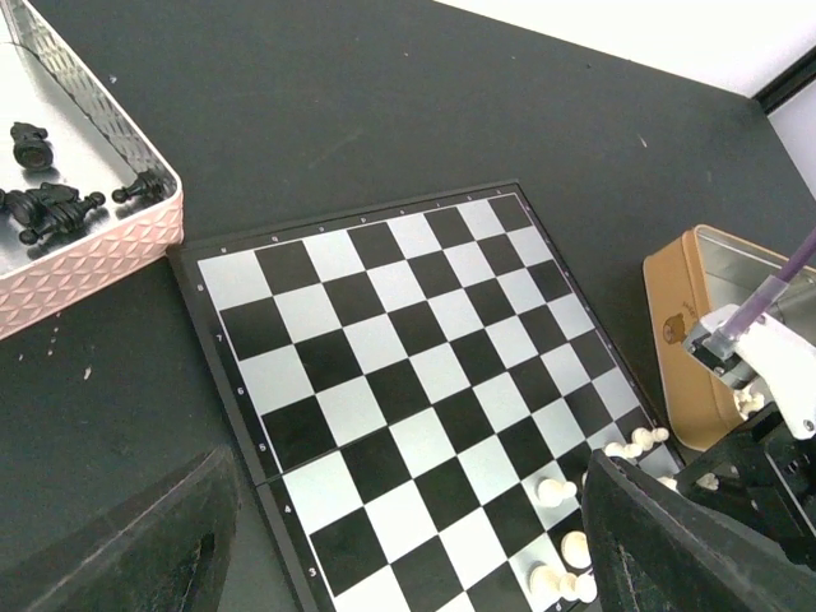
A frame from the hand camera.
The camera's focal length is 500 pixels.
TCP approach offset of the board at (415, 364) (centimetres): 19.2
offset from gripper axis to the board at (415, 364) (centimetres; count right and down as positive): (-0.1, 9.2)
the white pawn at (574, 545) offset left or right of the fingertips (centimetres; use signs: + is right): 9.3
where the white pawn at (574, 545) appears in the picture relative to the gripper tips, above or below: below
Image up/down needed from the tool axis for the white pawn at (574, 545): down
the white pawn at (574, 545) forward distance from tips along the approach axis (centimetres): 13.1
